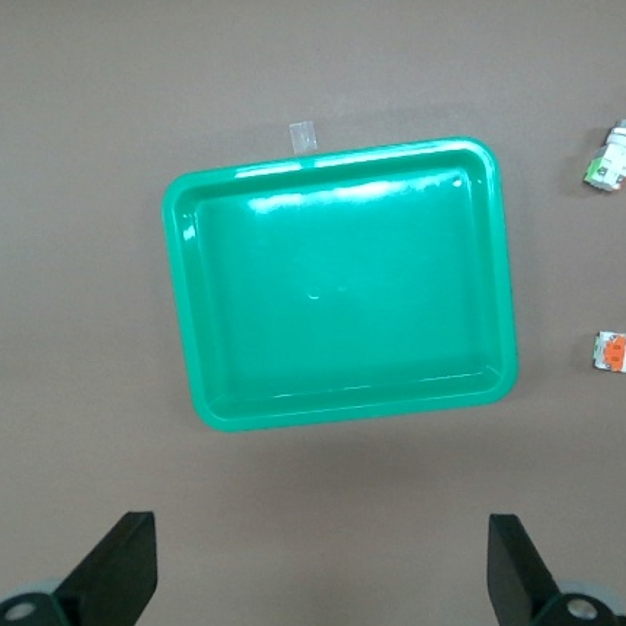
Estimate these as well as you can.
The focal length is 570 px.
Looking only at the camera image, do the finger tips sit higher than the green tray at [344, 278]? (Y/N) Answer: N
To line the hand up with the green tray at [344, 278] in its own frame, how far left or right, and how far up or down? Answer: 0.7cm to the left and 6.1cm up
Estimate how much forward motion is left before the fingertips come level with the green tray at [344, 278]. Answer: 43.0cm
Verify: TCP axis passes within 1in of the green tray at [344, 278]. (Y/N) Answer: N
